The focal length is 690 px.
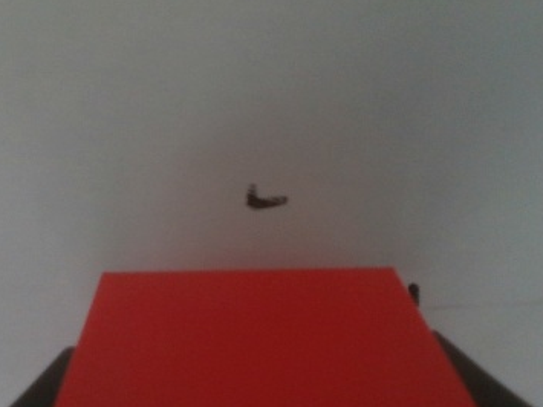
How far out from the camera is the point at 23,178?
12.4cm

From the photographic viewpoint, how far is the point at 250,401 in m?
0.09

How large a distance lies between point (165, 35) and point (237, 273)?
4.5cm

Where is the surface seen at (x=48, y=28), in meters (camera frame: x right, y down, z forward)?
(-0.038, -0.030, 0.117)

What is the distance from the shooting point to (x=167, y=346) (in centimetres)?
10.3

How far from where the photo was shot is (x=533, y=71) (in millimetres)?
132

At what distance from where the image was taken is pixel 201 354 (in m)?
0.10

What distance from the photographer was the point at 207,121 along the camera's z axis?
4.95 inches

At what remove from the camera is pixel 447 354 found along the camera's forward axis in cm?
10.9

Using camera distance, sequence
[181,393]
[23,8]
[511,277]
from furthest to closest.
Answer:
[511,277] → [23,8] → [181,393]

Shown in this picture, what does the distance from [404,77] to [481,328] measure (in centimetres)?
5.6

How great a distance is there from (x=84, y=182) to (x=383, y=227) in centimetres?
5.8

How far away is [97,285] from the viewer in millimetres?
132

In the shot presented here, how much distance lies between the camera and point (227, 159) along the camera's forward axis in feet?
0.42

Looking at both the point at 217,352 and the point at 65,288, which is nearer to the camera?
the point at 217,352

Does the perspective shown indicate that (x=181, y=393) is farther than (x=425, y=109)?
No

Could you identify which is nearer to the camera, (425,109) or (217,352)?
(217,352)

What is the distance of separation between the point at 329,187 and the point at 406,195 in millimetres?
15

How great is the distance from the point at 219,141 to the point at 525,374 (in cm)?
8.4

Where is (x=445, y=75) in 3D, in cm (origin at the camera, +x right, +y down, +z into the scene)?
(3.2, -2.3, 12.9)

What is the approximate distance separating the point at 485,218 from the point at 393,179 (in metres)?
0.02

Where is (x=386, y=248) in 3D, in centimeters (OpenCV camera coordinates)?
(2.3, 0.9, 13.8)

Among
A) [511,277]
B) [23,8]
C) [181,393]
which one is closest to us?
[181,393]
